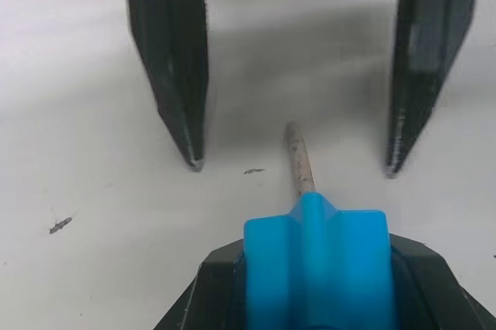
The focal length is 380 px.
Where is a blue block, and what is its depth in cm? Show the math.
Pixel: (320, 285)
Edge pixels: (246, 275), (391, 269)
Apparent size = sqrt((391 - 246)**2 + (275 - 269)**2) = 145 px
Actual size ~ 3.0 cm
Distance = focal length * actual size / apparent size = 380 * 3.0 / 145 = 7.9 cm
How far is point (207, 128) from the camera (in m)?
0.12
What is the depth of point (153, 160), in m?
0.12
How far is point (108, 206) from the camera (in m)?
0.12
